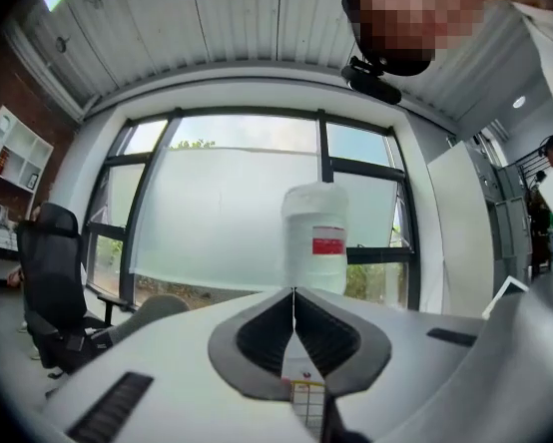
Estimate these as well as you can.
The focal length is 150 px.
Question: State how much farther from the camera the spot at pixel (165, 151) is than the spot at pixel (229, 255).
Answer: Approx. 6.7 inches

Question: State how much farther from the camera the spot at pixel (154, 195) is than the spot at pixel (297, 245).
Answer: Approx. 28.1 inches

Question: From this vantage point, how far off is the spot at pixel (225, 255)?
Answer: Approx. 43.9 inches

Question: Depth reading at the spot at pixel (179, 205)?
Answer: Approx. 46.8 inches

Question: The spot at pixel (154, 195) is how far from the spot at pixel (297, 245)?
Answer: Approx. 56.9 inches

